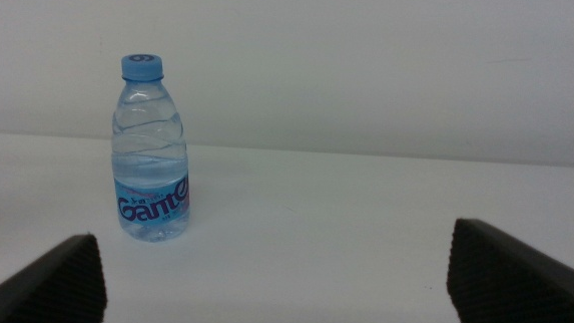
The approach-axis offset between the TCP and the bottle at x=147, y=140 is 0.27 meters.
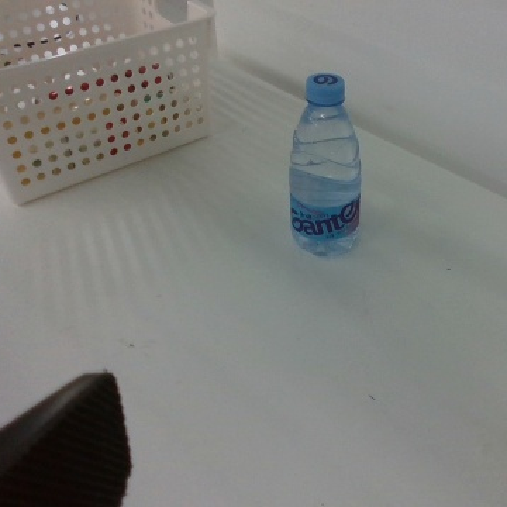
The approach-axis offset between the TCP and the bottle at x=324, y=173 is 0.44 meters.
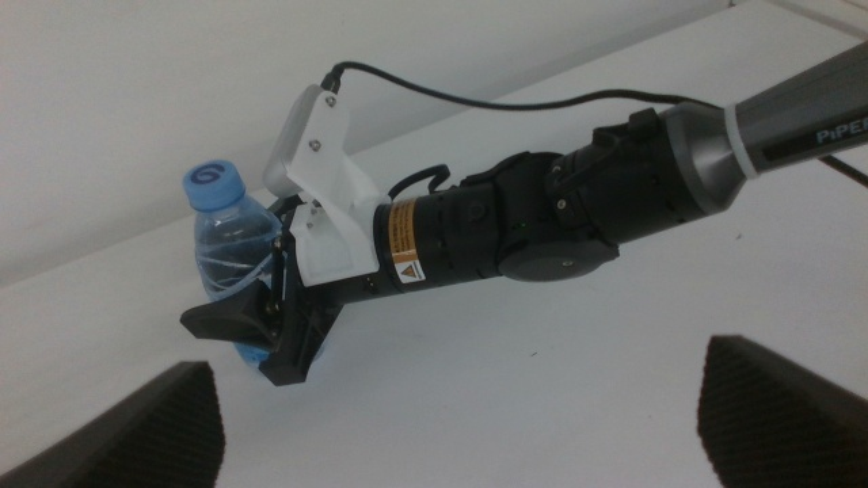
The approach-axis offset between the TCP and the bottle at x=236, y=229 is 0.24 meters.
